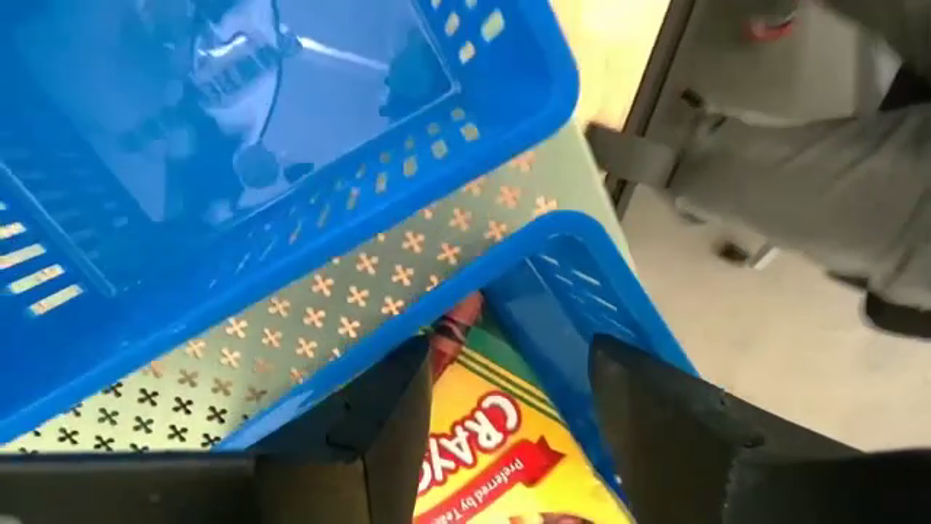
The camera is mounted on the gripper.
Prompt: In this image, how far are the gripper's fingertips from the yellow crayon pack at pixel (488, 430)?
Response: Approximately 0.026 meters.

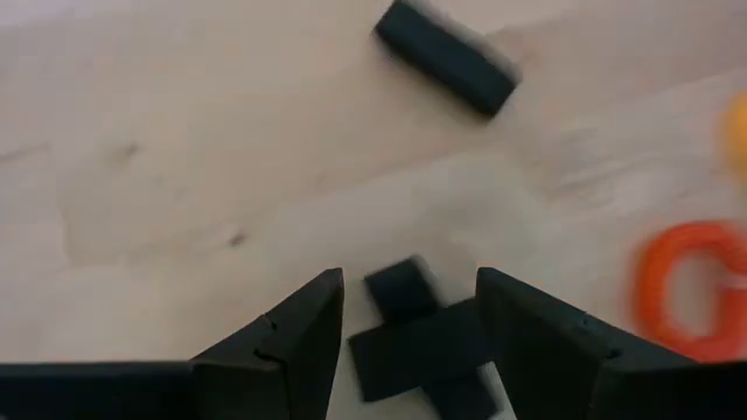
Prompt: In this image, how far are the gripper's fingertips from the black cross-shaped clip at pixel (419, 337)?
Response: Approximately 0.018 meters.

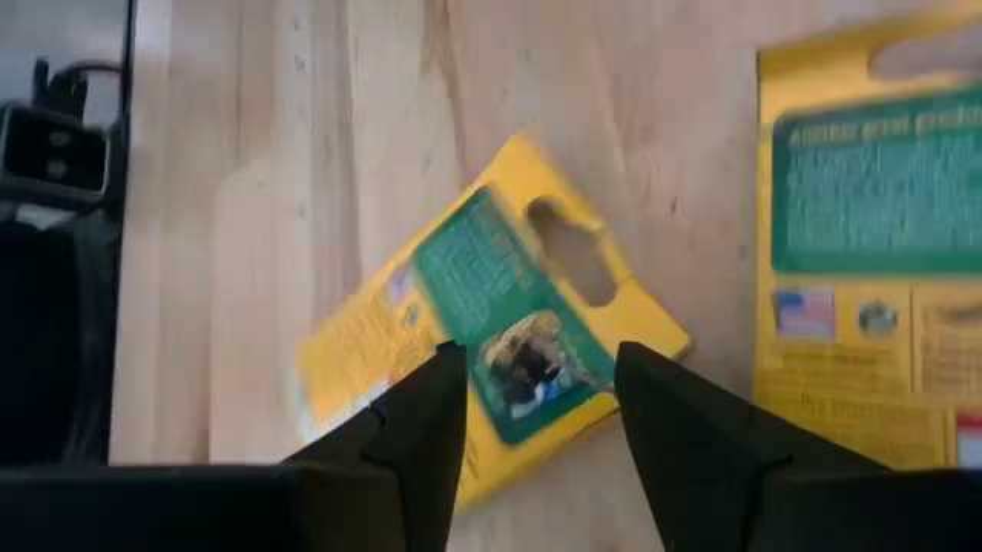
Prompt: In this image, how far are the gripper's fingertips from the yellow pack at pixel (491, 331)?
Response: Approximately 0.022 meters.

